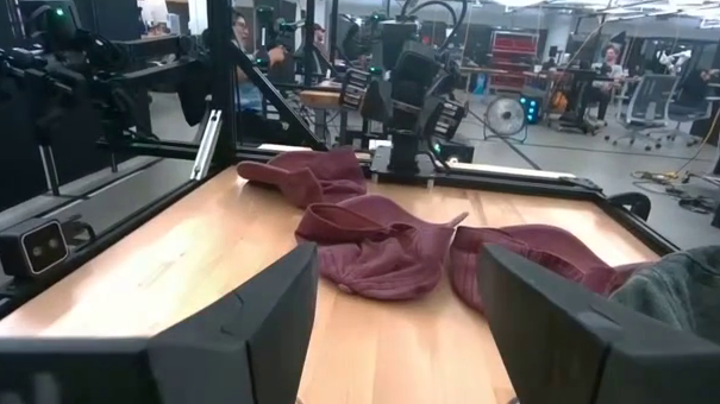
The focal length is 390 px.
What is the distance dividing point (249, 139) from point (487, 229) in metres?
0.561

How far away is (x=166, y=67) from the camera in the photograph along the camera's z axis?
87.5cm

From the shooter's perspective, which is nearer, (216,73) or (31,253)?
(31,253)

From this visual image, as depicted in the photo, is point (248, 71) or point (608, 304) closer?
point (608, 304)

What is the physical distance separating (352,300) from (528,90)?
4.385m

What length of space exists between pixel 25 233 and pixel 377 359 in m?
0.351

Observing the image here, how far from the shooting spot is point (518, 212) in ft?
2.160

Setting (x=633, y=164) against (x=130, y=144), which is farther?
(x=633, y=164)

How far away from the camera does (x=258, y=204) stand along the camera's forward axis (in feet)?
1.982

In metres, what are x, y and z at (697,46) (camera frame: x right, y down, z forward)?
(3.461, -1.590, 3.933)

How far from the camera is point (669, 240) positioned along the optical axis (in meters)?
0.552

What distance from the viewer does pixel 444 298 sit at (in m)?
0.409

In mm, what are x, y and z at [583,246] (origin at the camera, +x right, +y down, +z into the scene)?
(291, 58, 499)

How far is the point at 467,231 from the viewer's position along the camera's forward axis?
1.604 feet

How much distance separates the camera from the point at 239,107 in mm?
783

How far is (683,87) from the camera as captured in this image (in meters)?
4.057

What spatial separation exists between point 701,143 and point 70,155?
581.6 centimetres

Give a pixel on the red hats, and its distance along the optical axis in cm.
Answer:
(387, 244), 47.1 cm
